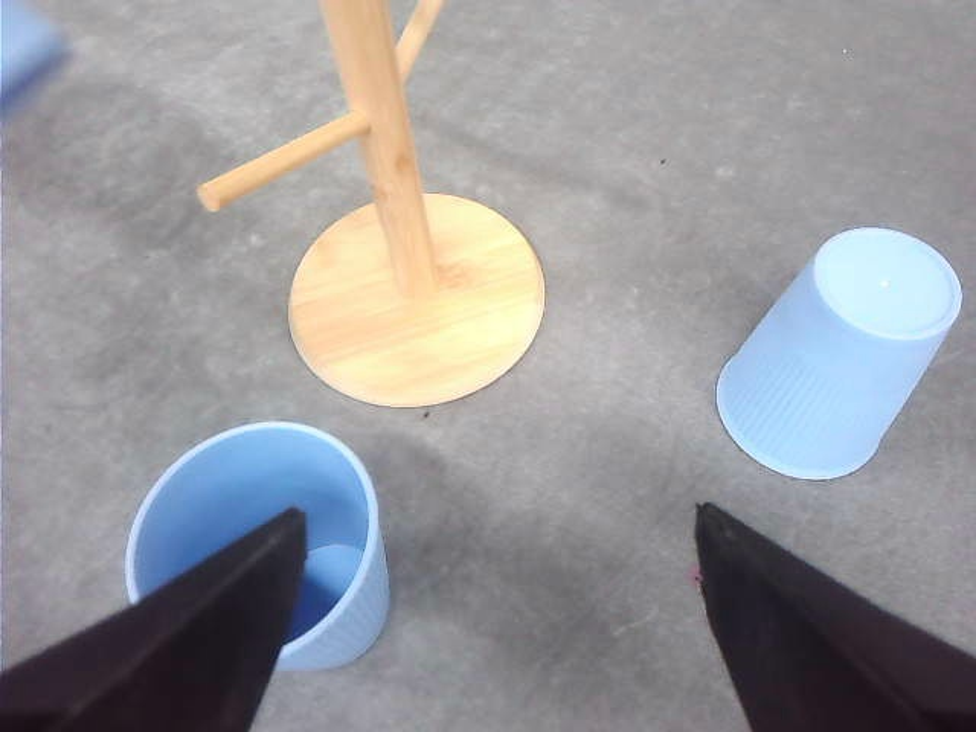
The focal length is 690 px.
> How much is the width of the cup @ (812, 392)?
67 mm
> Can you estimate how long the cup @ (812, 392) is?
124 mm
